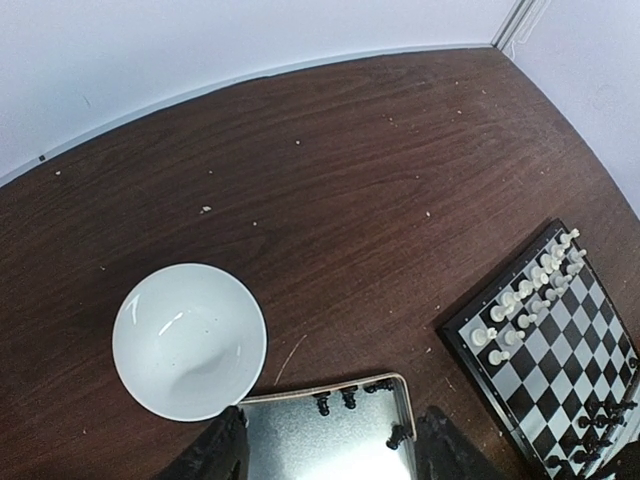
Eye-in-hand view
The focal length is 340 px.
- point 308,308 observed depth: 317 mm
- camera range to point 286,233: 344 mm
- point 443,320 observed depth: 337 mm
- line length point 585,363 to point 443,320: 219 mm
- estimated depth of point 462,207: 404 mm
